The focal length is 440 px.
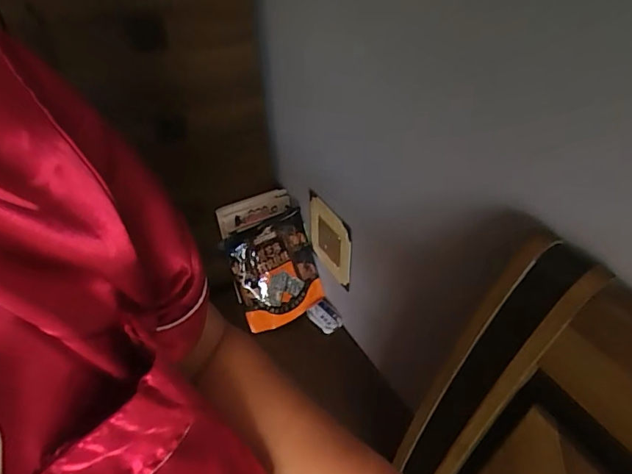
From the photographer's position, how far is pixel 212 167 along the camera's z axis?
3.558 ft

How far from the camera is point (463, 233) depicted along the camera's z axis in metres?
0.668

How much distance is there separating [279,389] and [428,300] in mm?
532

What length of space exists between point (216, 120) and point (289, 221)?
0.969 feet

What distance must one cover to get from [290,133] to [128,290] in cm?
89.0

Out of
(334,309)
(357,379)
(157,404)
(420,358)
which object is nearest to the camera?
(157,404)

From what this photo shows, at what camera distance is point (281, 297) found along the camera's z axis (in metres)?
1.109

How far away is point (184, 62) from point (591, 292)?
87.5cm

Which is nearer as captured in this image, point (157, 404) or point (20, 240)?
point (20, 240)

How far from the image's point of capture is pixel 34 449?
0.143m

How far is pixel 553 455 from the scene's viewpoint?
0.420 meters

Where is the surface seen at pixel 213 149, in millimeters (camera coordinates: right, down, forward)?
(-244, -210, 1068)

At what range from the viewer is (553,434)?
41.7 cm

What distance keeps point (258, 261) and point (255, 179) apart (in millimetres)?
216

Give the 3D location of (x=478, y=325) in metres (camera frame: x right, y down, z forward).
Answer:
(0.175, 0.095, 0.468)

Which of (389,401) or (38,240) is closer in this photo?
(38,240)

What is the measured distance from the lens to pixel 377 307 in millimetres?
966

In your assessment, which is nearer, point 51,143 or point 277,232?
point 51,143

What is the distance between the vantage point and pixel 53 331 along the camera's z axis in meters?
0.149

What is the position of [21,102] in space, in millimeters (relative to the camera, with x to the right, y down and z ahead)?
(-99, -45, 153)

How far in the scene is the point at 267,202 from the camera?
3.759 ft

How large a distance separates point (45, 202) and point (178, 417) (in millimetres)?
95

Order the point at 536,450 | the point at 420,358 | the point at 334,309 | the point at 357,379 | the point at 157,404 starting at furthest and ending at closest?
the point at 334,309
the point at 357,379
the point at 420,358
the point at 536,450
the point at 157,404
